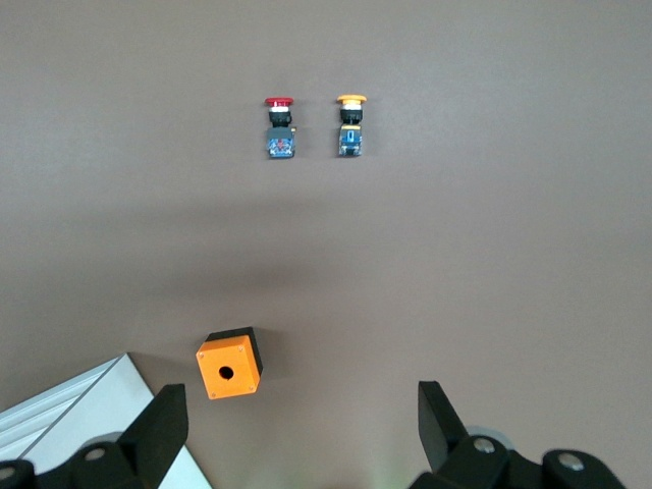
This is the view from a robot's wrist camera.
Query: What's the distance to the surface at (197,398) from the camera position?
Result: Approximately 64.9 cm.
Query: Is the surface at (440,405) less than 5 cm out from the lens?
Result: No
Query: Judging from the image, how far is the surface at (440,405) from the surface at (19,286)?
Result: The distance is about 70.9 cm.
